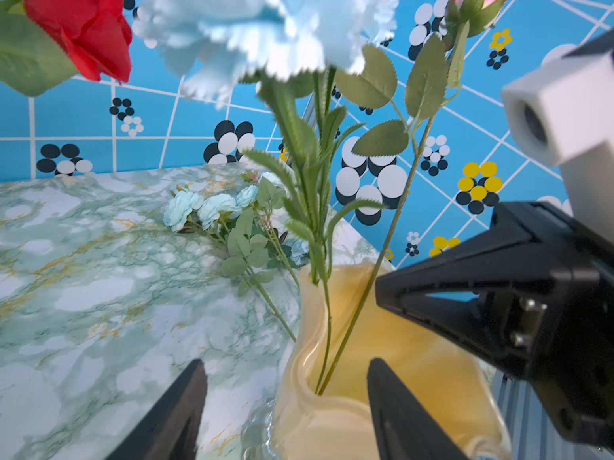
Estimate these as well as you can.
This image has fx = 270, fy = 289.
From the camera's view, which side of the pale blue ruffled carnation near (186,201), left or right, is nearer to the gripper?
A) right
B) left

A

If this photo were flipped horizontally, which side would the pale blue ruffled carnation be on, right or left?
A) right
B) left

A

Dragging the red rose near (88,27) to the right in the image: away from the centre or toward the centre?
A) toward the centre
B) away from the centre

A

